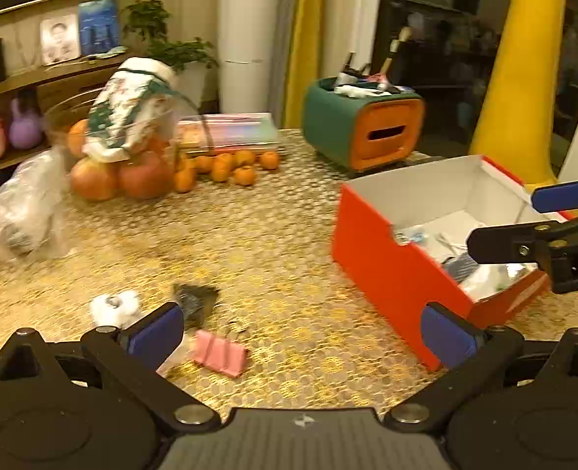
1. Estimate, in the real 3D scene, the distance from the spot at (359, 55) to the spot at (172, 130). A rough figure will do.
131 cm
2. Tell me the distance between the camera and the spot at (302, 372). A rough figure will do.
34 cm
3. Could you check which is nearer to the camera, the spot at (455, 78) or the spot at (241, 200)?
the spot at (241, 200)
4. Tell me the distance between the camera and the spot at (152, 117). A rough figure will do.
50 cm
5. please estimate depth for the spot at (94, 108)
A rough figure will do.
48 cm
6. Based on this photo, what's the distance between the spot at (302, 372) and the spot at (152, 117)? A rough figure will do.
41 cm
